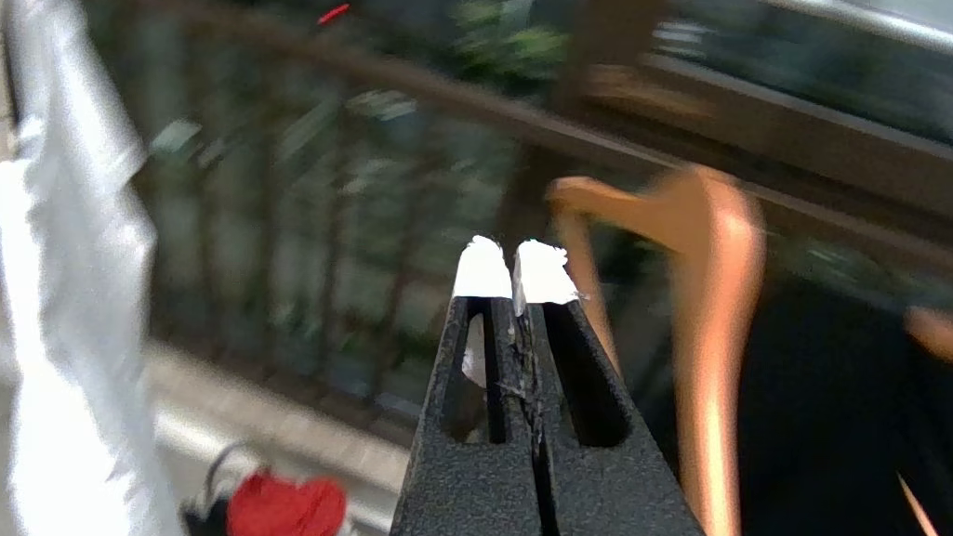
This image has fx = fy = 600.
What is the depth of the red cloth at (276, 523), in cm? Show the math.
Actual span ≈ 19.9 cm
Edges: (227, 523), (340, 524)
Span in the image = √((340 - 227)² + (524 - 523)²) = 113 px
Distance = focal length · actual span / span in the image = 600 · 19.9 / 113 = 105.7 cm
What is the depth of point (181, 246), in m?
1.224
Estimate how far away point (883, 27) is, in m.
0.625
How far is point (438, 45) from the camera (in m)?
0.821
